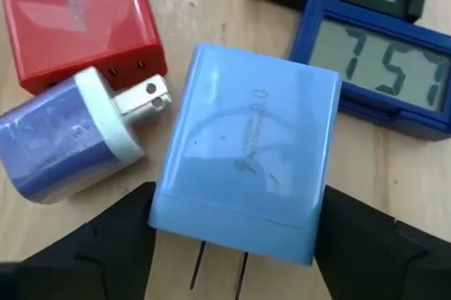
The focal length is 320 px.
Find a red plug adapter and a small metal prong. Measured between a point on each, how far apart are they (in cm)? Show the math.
Red plug adapter: at (79, 17), depth ≈ 10.5 cm
Small metal prong: at (196, 270), depth ≈ 11.1 cm
Offset across the image ≈ 9.4 cm
Depth offset = 11.1 − 10.5 = 0.6 cm
Total distance = √(offset across the image² + depth offset²) = √(9.4² + 0.6²) = 9.4 cm
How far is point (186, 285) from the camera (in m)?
0.111
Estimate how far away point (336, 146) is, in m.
0.123
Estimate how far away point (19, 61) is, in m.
0.101
